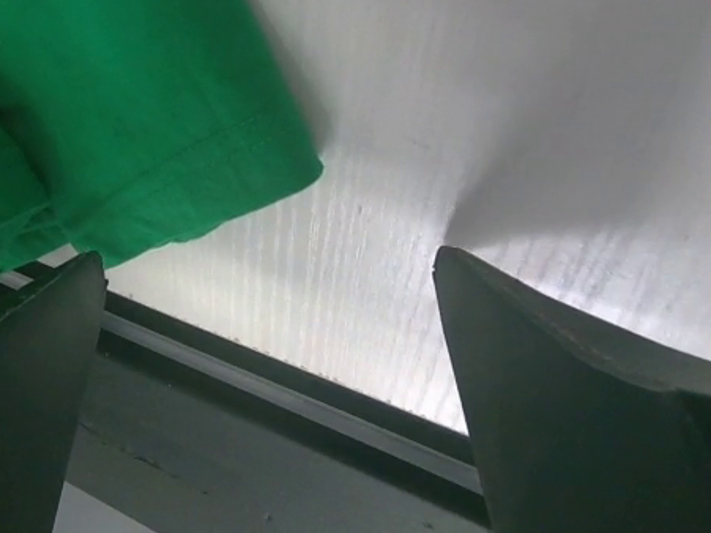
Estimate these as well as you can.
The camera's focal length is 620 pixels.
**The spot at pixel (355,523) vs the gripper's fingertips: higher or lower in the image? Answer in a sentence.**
The spot at pixel (355,523) is lower in the image.

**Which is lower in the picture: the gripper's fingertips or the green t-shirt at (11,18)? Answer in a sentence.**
In the picture, the gripper's fingertips appear lower than the green t-shirt at (11,18).

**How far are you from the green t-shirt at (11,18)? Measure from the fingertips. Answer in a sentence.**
The gap between the jaw tips and the green t-shirt is about 101 mm.

